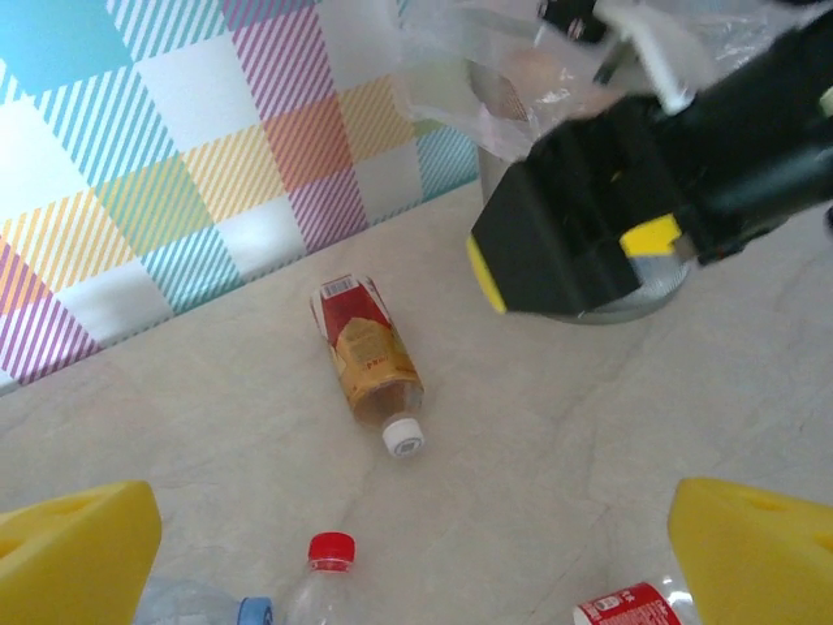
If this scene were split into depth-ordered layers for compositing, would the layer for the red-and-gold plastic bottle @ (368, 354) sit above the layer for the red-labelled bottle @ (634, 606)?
No
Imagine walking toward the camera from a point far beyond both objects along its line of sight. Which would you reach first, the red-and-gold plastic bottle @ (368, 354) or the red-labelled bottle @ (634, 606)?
The red-and-gold plastic bottle
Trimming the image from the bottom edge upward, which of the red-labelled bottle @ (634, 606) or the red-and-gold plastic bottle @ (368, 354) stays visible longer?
The red-and-gold plastic bottle
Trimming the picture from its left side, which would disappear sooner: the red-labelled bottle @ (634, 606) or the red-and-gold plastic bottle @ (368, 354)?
The red-and-gold plastic bottle
